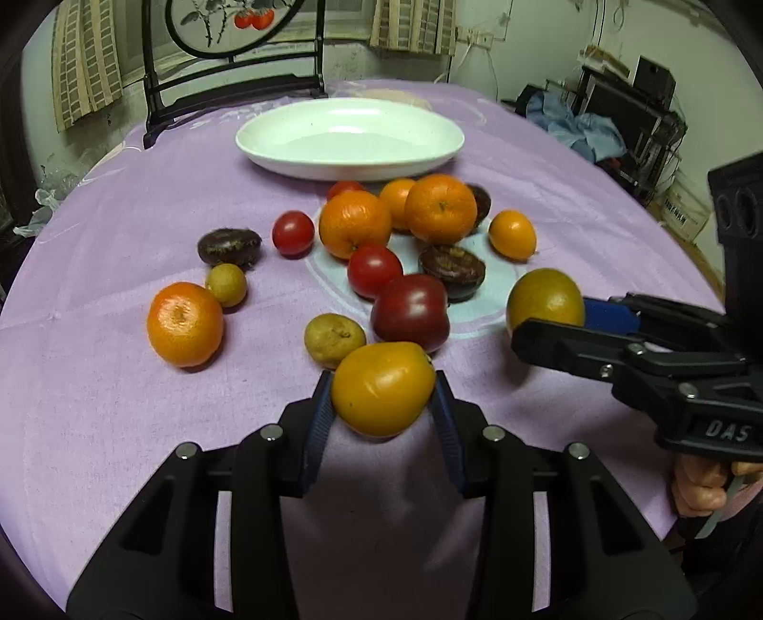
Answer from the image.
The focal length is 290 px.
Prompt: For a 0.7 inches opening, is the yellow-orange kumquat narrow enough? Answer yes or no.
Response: No

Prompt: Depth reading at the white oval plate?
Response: 12 inches

